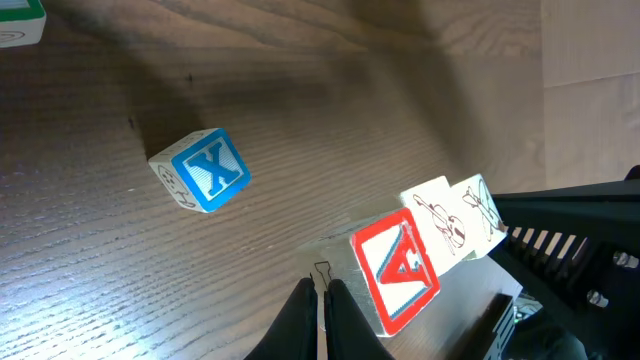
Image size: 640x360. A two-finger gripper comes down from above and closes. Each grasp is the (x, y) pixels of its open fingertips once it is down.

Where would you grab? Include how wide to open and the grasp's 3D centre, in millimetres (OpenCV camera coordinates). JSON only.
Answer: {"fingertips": [[139, 211], [234, 131]], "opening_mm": 63, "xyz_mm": [-66, -7, 165]}

